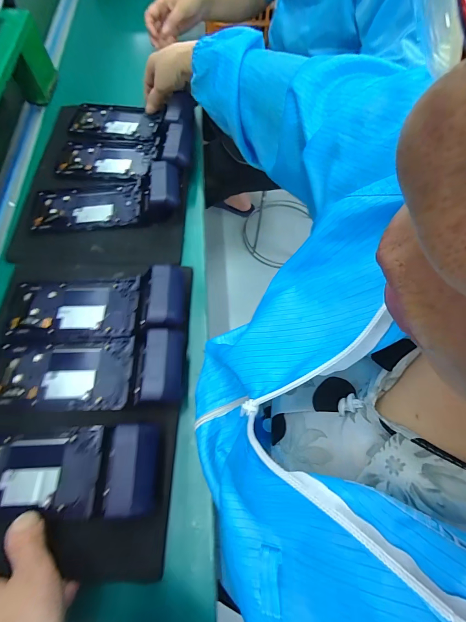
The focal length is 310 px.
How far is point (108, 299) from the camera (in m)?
0.363
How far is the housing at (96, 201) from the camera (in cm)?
45.2
